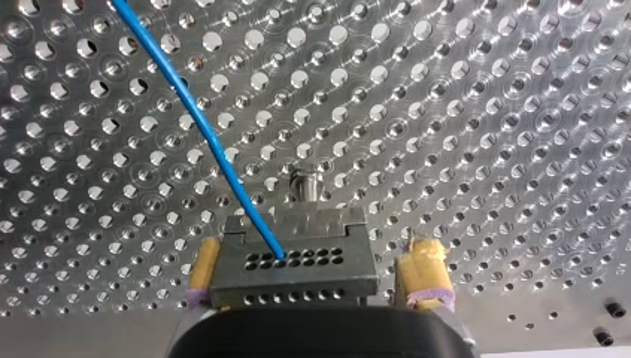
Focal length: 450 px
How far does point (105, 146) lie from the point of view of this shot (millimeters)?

241 millimeters

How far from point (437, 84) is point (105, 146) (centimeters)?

17.7 centimeters

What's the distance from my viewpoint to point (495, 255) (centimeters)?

28.5 centimeters

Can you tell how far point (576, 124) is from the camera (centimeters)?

24.0 centimeters

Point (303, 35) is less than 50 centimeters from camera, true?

yes

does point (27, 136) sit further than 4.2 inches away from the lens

yes

